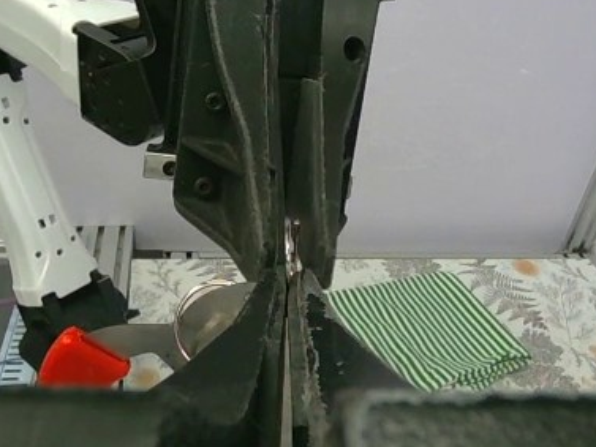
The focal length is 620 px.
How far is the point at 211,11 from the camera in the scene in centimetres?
18.8

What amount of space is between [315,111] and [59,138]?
70.1 cm

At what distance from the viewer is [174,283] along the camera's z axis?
81.3 centimetres

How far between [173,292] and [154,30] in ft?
1.736

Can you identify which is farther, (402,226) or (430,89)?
(402,226)

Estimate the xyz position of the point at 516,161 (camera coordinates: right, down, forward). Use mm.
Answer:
(333, -94, 943)

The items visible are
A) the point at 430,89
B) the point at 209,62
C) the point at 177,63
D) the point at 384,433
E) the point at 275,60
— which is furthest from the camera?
the point at 430,89

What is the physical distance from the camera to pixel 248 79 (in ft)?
0.593

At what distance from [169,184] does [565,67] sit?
0.580 m

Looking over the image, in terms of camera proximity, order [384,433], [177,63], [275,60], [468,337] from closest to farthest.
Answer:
[384,433], [275,60], [177,63], [468,337]

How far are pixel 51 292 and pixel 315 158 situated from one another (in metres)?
0.425

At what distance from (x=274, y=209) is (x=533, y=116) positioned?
2.731 feet

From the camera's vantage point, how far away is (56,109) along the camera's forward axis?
779 mm

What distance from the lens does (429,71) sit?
2.742 feet

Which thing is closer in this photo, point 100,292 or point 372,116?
point 100,292

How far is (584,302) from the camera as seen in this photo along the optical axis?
892 mm

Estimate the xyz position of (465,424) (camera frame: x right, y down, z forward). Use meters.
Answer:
(0.009, 0.011, 0.034)

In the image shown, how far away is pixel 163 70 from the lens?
0.315 meters

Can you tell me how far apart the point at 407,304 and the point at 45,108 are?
53.0cm

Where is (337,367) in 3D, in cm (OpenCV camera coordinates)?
(0.5, 2.0, 8.7)

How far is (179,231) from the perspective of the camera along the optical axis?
0.915 m

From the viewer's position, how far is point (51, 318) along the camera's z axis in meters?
0.530
